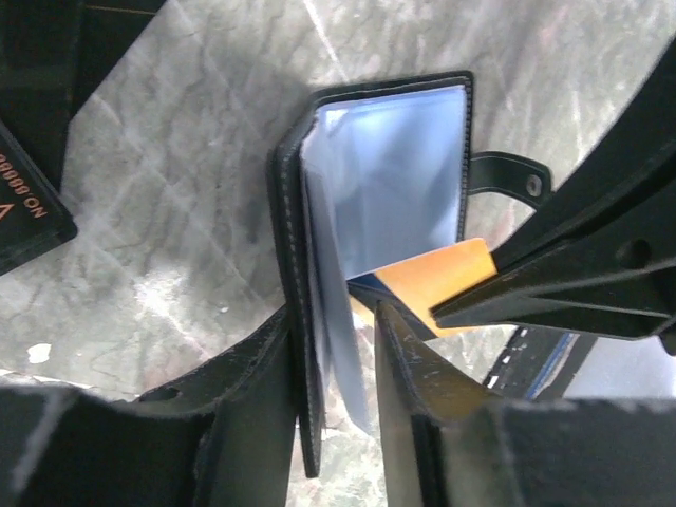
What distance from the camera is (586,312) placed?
16.5cm

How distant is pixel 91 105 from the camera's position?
0.132 m

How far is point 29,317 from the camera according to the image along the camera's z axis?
143mm

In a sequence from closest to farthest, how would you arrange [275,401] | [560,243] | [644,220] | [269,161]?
[275,401] < [644,220] < [560,243] < [269,161]

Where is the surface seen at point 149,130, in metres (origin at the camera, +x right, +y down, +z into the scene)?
(-0.058, -0.038, 0.142)

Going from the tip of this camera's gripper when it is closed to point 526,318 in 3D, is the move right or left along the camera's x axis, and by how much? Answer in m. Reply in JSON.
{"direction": "right", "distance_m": 0.072}

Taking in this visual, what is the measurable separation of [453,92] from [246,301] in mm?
126

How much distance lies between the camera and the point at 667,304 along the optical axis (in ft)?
0.475

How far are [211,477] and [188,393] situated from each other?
21 mm

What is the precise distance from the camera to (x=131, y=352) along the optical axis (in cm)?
16.5

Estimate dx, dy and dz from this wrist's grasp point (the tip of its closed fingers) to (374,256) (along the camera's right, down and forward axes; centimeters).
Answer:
(1.6, -1.7, 5.5)

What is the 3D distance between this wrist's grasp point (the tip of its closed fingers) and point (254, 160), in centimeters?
6.1

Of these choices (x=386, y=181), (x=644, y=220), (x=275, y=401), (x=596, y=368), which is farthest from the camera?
(x=596, y=368)

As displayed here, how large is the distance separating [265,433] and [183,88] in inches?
4.28

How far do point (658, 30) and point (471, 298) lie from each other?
241mm

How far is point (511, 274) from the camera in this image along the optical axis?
151 mm

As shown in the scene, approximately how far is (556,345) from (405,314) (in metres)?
0.229

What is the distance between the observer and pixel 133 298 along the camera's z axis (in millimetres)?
159

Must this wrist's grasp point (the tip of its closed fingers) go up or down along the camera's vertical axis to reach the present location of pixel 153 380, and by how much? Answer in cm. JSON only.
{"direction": "down", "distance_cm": 3.0}

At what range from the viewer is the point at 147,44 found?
0.133 m

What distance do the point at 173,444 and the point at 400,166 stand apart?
0.166m

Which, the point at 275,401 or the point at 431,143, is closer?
the point at 275,401

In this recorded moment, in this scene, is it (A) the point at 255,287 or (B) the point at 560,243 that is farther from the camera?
(A) the point at 255,287

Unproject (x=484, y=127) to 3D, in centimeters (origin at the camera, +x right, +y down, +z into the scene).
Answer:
(7.2, -6.2, 22.0)

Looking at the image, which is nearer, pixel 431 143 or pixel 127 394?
pixel 127 394

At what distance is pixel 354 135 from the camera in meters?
0.181

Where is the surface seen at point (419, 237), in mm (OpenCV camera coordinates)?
(39, -8, 213)
